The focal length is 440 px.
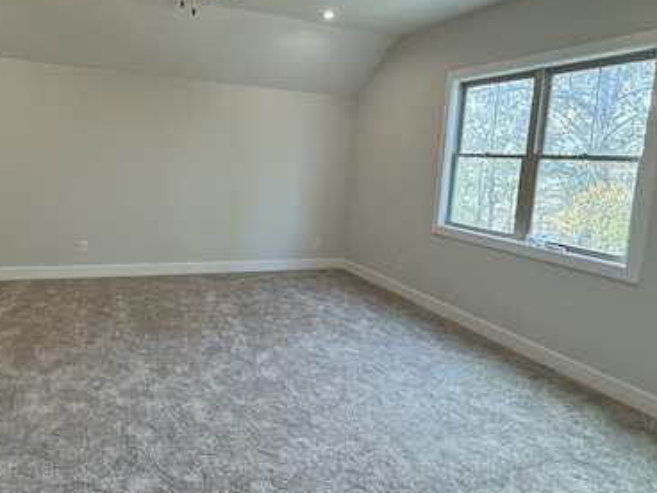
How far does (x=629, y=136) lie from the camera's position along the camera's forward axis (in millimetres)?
3086

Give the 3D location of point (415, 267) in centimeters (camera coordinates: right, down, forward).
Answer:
(82, 18, 469)

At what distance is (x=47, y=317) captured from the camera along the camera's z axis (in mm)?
3317

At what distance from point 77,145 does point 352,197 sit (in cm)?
329

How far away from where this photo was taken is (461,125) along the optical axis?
4.25 metres

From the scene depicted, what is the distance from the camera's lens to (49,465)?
6.07 ft

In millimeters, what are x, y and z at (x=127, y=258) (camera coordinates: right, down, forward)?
(-2297, 123, 4640)

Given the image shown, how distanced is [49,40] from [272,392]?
3742 mm

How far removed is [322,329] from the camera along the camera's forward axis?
373 cm

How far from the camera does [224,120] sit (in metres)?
4.81

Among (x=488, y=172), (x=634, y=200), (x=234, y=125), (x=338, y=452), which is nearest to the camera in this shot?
(x=338, y=452)

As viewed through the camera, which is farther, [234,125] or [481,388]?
[234,125]

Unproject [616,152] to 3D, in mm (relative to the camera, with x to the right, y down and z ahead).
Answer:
(1834, -642, 3160)

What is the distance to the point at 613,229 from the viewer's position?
3214mm

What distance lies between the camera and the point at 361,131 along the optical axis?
5.40 meters

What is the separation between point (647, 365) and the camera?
3043mm

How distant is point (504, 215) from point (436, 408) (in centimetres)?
189

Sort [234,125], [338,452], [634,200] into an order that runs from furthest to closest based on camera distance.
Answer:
[234,125] → [634,200] → [338,452]

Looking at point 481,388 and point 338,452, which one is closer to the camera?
point 338,452

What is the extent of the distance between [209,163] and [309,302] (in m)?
1.97

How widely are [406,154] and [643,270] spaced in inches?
91.4

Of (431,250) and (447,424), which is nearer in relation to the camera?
(447,424)

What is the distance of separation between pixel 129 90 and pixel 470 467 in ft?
14.3
